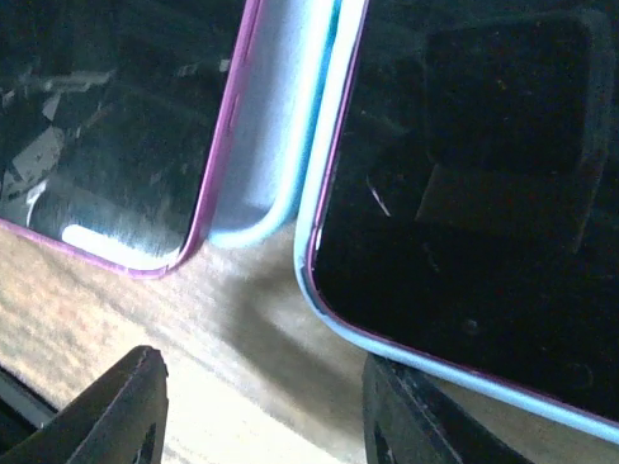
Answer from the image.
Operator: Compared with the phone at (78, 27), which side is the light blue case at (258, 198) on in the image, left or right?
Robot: right
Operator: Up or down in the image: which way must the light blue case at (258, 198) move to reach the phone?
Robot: up
